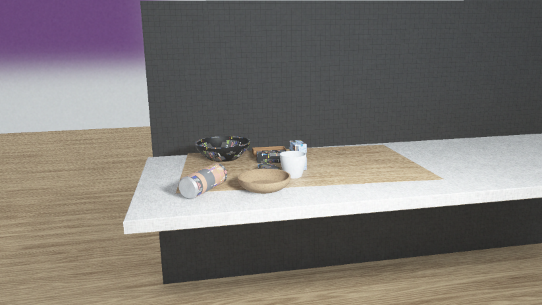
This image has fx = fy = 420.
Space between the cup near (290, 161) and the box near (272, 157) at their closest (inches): 4 in
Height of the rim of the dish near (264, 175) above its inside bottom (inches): 1 in
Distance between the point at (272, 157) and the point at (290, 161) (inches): 7 in
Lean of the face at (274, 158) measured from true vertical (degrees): 0 degrees
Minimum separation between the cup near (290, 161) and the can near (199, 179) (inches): 6 in
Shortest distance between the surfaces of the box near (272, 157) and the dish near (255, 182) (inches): 7 in
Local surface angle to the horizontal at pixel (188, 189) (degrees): 90 degrees
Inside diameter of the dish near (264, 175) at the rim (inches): 5 in
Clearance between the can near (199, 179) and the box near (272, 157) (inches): 8 in
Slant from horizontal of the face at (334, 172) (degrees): 0 degrees
